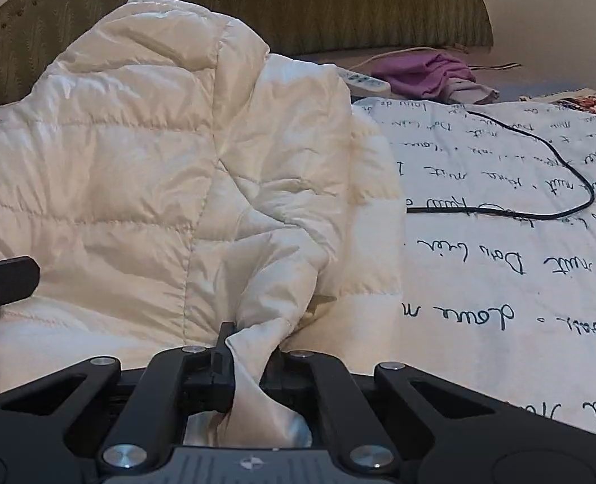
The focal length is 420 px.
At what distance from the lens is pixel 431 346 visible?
8.44 inches

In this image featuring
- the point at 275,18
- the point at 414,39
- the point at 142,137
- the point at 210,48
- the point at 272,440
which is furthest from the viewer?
the point at 414,39

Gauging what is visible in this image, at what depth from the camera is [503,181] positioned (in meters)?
0.39

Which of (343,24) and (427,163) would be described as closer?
(427,163)

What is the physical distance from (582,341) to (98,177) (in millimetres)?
277

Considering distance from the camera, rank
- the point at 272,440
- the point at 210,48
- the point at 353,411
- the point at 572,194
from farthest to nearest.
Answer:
the point at 572,194 > the point at 210,48 > the point at 272,440 > the point at 353,411

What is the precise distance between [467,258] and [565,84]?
51.77 inches

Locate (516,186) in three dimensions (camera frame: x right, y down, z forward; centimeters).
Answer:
(21.9, -5.4, 37.8)

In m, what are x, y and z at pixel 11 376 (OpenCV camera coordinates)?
(-0.090, 0.044, 0.106)

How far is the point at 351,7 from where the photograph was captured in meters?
1.26

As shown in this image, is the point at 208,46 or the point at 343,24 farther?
the point at 343,24

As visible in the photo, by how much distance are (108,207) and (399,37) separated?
1.55 metres

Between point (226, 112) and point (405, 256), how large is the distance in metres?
0.16

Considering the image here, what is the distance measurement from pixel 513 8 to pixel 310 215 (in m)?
2.11

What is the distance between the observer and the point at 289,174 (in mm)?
175

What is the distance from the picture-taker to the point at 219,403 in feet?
0.31

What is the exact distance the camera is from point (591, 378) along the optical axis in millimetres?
181

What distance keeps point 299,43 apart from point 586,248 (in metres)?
1.14

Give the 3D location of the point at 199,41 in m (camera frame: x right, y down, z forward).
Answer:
(-0.056, -0.120, 0.227)

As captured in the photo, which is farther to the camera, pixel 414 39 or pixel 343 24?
pixel 414 39

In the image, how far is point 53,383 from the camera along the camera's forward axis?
72mm

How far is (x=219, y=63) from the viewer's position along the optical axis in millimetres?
223

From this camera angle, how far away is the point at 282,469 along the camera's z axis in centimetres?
5.6
